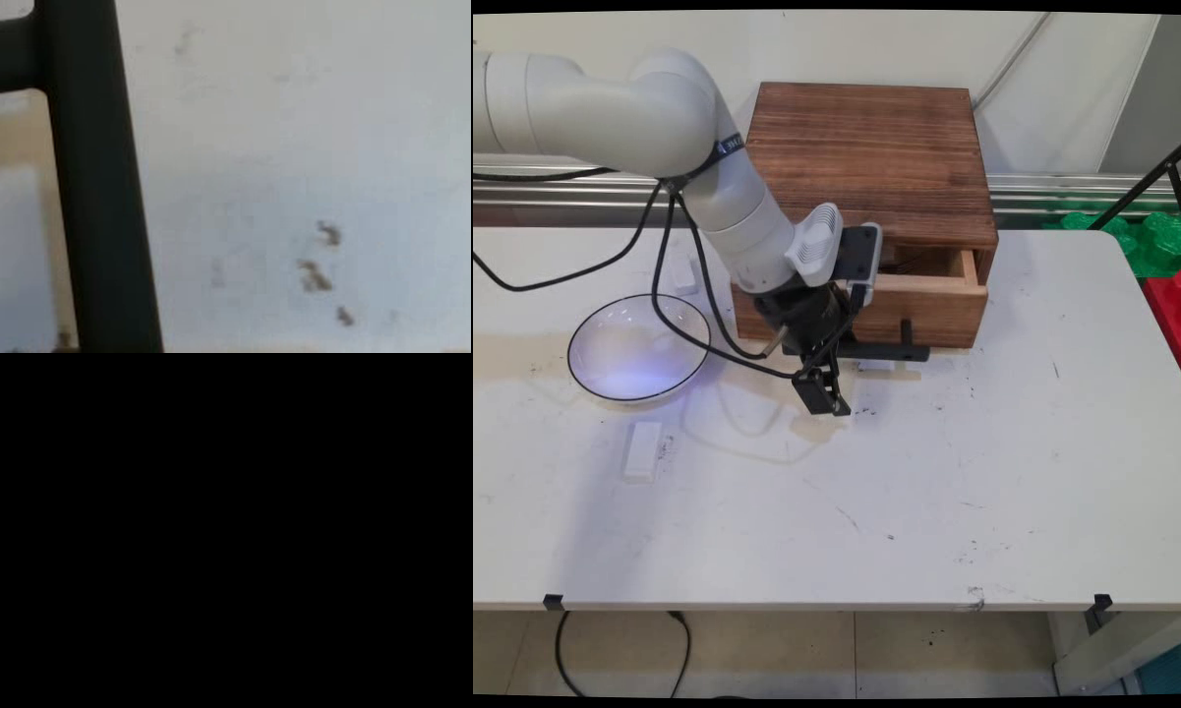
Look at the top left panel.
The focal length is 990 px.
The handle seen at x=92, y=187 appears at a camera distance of 170 mm.
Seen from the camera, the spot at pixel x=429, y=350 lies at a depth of 240 mm.
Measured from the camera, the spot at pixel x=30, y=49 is 179 mm away.
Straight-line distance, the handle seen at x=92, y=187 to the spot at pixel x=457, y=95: 113 mm.
